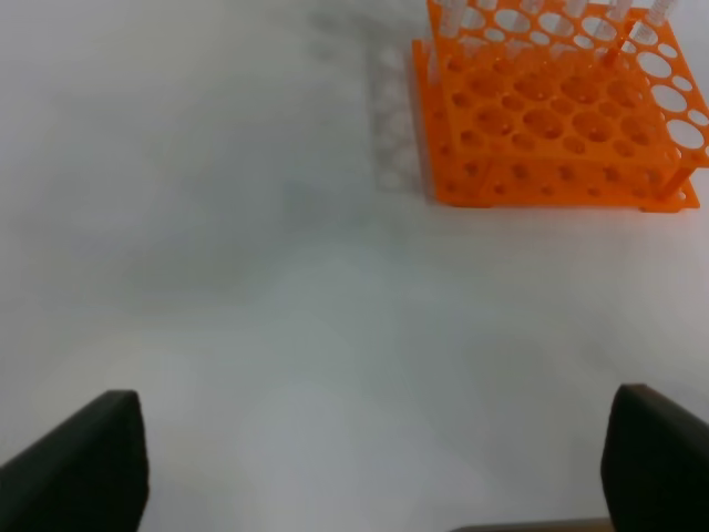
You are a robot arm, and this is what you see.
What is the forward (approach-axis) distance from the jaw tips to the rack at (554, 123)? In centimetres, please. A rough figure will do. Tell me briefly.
38 centimeters forward.
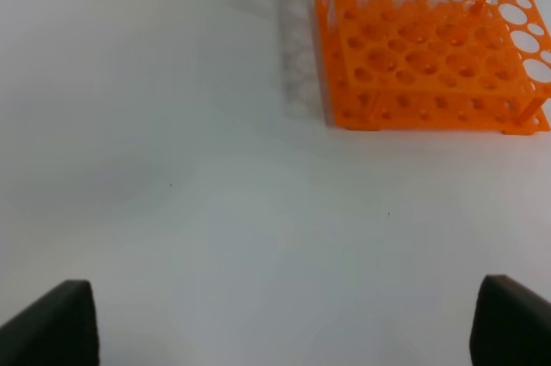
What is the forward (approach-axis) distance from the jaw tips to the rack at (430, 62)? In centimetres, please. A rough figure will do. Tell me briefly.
38 centimeters forward.
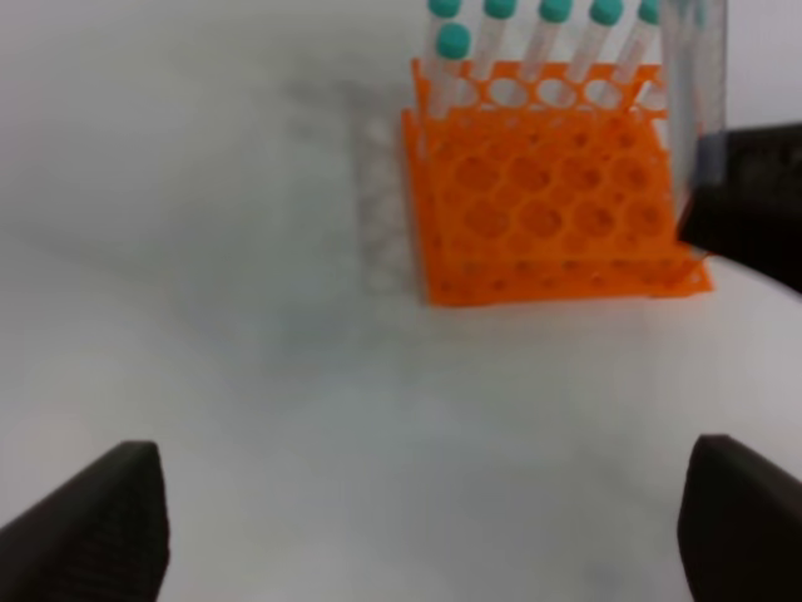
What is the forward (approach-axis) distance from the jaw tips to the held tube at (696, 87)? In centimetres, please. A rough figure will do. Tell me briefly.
13 centimeters forward.
